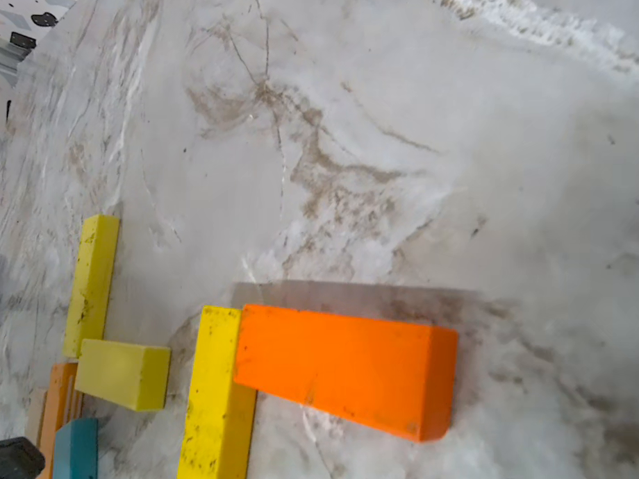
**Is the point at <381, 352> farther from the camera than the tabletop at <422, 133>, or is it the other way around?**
the tabletop at <422, 133>

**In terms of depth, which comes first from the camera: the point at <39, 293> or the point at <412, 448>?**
the point at <412, 448>

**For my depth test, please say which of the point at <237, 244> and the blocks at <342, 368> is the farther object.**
the point at <237, 244>

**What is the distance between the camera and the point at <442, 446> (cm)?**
13.0 cm

